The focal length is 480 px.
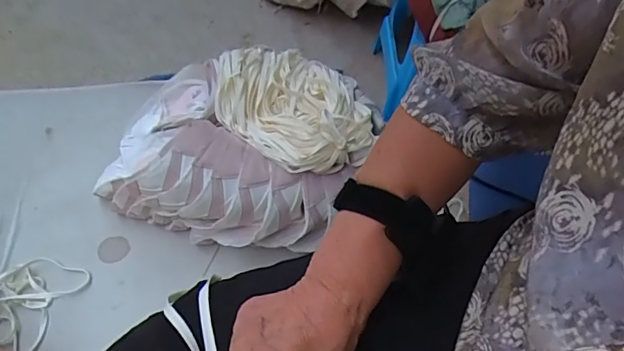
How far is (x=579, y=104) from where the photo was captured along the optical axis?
0.25 m

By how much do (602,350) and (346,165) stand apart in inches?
19.60

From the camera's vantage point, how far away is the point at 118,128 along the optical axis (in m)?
0.96

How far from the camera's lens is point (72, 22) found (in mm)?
1155

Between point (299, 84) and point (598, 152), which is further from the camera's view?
point (299, 84)

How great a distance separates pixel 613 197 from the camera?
0.757ft

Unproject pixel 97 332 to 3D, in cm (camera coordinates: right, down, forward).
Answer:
(-32.4, 23.8, 72.5)

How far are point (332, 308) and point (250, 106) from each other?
516 millimetres

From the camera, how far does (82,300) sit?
748 millimetres

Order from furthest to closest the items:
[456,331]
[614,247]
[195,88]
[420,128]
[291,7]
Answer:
1. [291,7]
2. [195,88]
3. [456,331]
4. [420,128]
5. [614,247]

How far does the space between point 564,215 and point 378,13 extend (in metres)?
0.97

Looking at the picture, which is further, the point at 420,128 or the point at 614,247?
the point at 420,128

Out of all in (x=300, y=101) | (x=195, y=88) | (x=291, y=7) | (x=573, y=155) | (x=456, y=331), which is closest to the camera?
(x=573, y=155)

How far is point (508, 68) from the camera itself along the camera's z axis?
1.013 ft

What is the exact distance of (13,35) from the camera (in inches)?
43.53

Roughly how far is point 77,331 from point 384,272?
1.958 ft

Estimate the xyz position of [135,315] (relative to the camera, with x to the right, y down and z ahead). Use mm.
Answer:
(-272, 217, 739)

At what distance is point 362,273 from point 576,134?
0.493 feet

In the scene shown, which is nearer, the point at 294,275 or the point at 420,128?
the point at 420,128

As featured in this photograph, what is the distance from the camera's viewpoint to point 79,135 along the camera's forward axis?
0.94m

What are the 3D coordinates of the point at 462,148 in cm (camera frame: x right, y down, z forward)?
(10.3, -1.8, 32.5)

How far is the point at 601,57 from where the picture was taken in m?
0.23

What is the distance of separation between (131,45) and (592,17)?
0.98m
